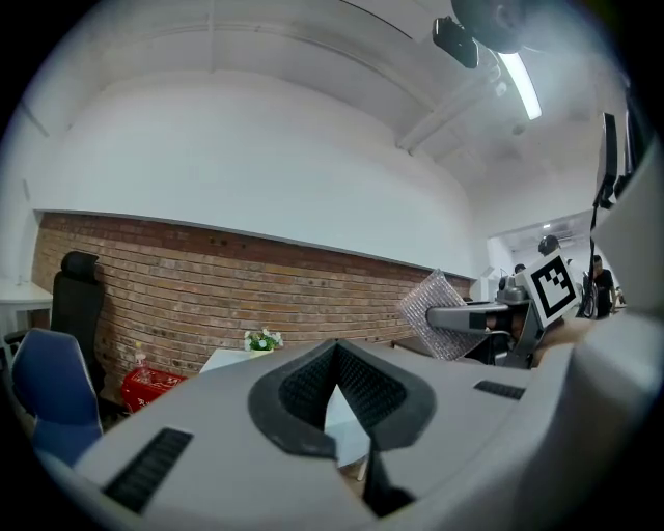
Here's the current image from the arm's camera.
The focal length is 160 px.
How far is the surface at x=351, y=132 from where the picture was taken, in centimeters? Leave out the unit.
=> 116.4
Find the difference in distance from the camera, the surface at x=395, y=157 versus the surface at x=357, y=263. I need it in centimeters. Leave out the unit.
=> 21.7
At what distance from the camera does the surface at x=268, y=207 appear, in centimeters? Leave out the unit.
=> 80.2
